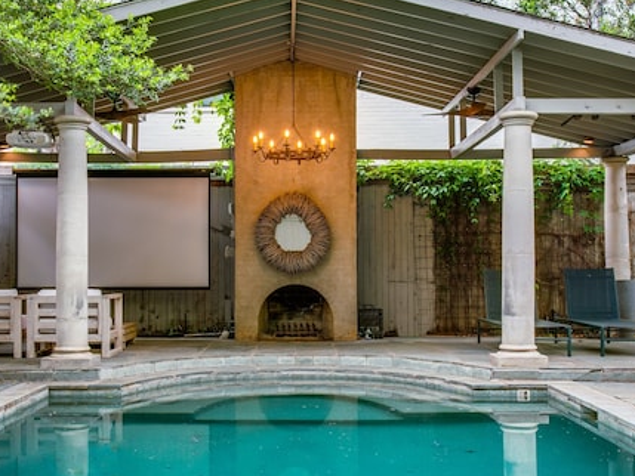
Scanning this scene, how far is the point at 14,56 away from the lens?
5.55 m

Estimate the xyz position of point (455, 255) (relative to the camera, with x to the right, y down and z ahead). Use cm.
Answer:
(198, 25, 1023)

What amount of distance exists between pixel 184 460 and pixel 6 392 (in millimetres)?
2262

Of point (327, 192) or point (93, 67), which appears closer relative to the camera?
point (93, 67)

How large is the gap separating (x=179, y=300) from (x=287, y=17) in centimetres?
441

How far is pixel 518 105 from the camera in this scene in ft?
21.9

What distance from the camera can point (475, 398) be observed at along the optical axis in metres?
6.23

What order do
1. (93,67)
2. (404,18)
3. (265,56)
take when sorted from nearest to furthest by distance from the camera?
(93,67)
(404,18)
(265,56)

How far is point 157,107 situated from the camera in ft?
32.3

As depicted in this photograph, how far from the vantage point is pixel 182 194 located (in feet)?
32.0

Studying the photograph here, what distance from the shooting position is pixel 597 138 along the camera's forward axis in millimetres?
9572

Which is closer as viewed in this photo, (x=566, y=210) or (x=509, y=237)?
(x=509, y=237)

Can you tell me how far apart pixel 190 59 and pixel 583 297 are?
5383 millimetres

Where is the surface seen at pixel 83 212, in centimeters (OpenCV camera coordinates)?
(-225, -25, 674)

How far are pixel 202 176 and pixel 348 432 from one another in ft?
18.0

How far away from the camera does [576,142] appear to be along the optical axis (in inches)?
387

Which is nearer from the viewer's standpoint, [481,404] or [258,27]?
[481,404]

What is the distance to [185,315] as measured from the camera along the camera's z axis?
33.6 ft

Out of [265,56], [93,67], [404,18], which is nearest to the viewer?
[93,67]

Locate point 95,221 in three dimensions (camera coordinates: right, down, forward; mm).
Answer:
(-3097, -237, 9777)

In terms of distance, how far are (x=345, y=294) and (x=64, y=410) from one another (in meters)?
4.27

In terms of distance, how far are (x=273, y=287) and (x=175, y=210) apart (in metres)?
1.81

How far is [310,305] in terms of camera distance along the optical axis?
380 inches
